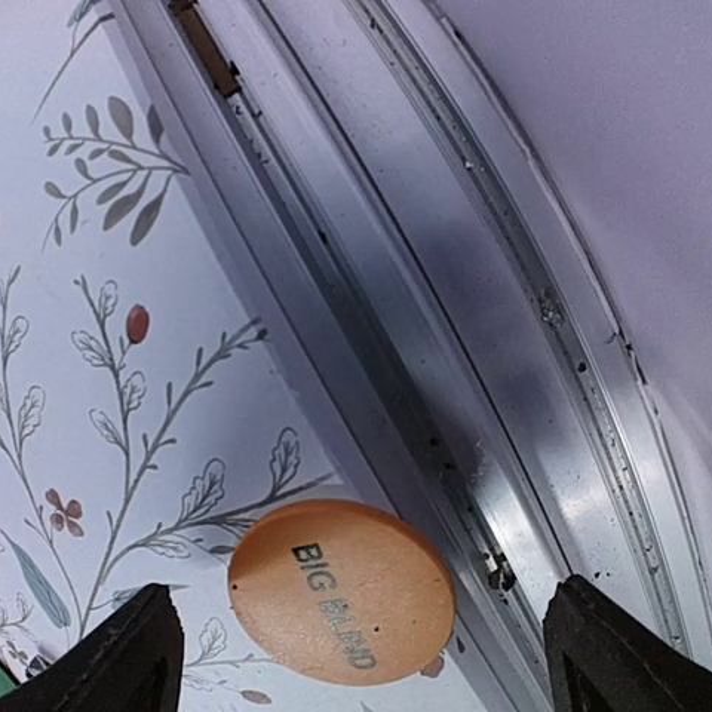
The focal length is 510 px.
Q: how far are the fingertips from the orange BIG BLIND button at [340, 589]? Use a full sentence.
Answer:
Distance from the claw tips to the orange BIG BLIND button at [340, 589] is estimated at 10 mm.
